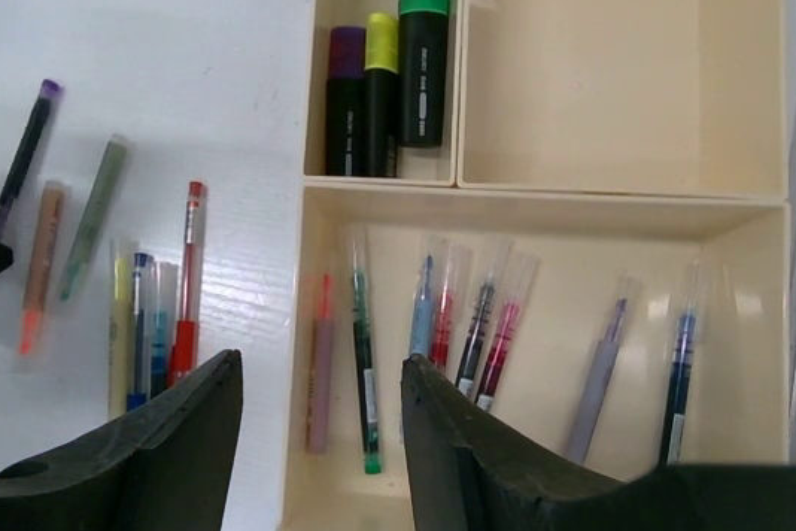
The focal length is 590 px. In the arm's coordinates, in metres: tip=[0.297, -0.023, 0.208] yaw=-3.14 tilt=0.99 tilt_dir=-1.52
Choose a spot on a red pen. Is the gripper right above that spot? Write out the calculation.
Red pen: at (185, 342)
Going straight down, the gripper lands at: (358, 363)
Gap right in the image: about -0.101 m
Gap up in the image: about 0.011 m
Image right, in the arm's axes = (cos(yaw), sin(yaw)) = (cos(-3.14), sin(-3.14)) = (-1.000, -0.002)
Image up, in the arm's axes = (-sin(yaw), cos(yaw)) = (0.002, -1.000)
Move = gap right * image right + gap up * image up = -0.101 * (-1.000, -0.002) + 0.011 * (0.002, -1.000) = (0.101, -0.011) m
Goal = tip + move = (0.297, -0.023) + (0.101, -0.011) = (0.398, -0.034) m
Length of the move = sqrt(0.101^2 + (-0.011)^2) = 0.102 m
Lined up (within 0.02 m)? 0.102 >= 0.02, so no
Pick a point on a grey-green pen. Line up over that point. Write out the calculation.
Grey-green pen: at (112, 163)
Going straight down, the gripper lands at: (358, 363)
Gap right in the image: about -0.152 m
Gap up in the image: about 0.120 m
Image right, in the arm's axes = (cos(yaw), sin(yaw)) = (cos(-3.14), sin(-3.14)) = (-1.000, -0.002)
Image up, in the arm's axes = (-sin(yaw), cos(yaw)) = (0.002, -1.000)
Move = gap right * image right + gap up * image up = -0.152 * (-1.000, -0.002) + 0.120 * (0.002, -1.000) = (0.152, -0.120) m
Goal = tip + move = (0.297, -0.023) + (0.152, -0.120) = (0.449, -0.143) m
Length of the move = sqrt(0.152^2 + (-0.120)^2) = 0.194 m
Lined up before moving (within 0.02 m)? 0.194 >= 0.02, so no
